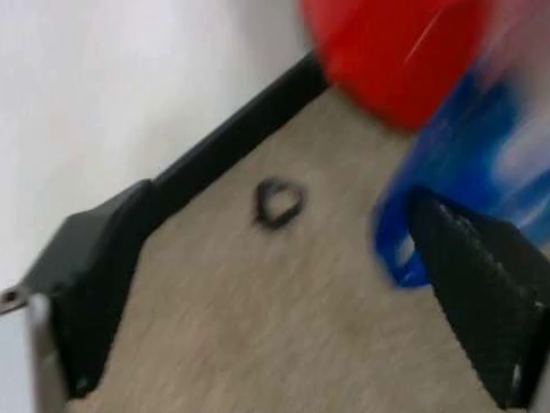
- Is the surface at x=13, y=24 more in the foreground than the surface at x=91, y=158?
1. Yes
2. No
- 1
- Is the surface at x=465, y=373 more in the foreground than the surface at x=96, y=40?
1. No
2. Yes
- 2
- Is the surface at x=278, y=92 more in the foreground than the surface at x=86, y=144?
1. No
2. Yes
- 1
- Can you tell how far the surface at x=32, y=217 is from the camera?
1. 626 mm
2. 384 mm
- 2
- need distance the surface at x=91, y=158 to the surface at x=32, y=217
1. 148 mm
2. 81 mm
- 2
